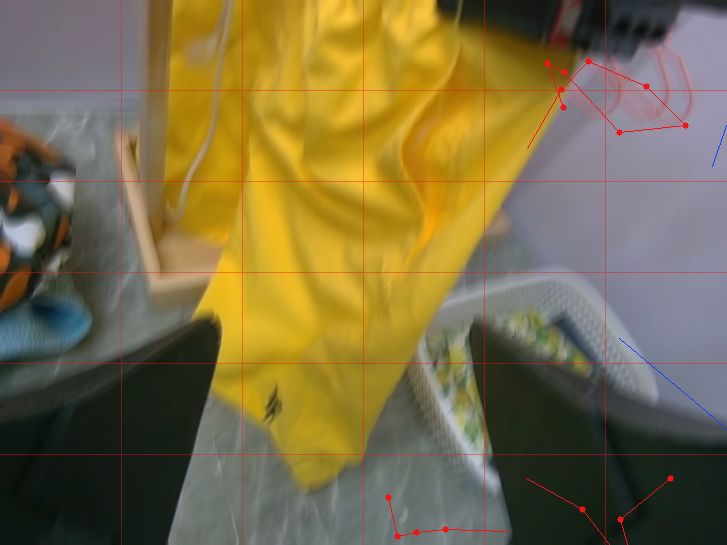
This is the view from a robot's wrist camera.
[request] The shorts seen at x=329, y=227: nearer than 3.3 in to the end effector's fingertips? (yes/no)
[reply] No
